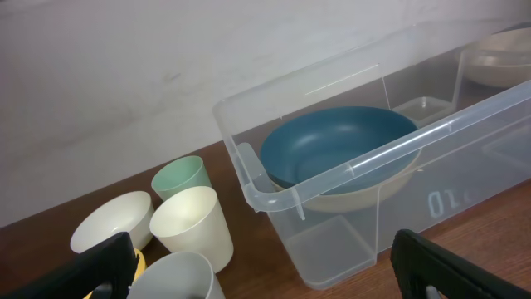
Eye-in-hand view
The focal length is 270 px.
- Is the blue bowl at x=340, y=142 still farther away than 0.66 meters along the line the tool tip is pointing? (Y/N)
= N
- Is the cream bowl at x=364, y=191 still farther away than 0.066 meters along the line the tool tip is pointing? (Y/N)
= Y
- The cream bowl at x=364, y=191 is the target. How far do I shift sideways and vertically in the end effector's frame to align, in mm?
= right 78, down 50
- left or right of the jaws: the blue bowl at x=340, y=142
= right
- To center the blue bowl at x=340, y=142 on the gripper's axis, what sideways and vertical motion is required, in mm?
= right 116, down 102
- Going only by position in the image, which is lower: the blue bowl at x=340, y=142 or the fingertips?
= the fingertips
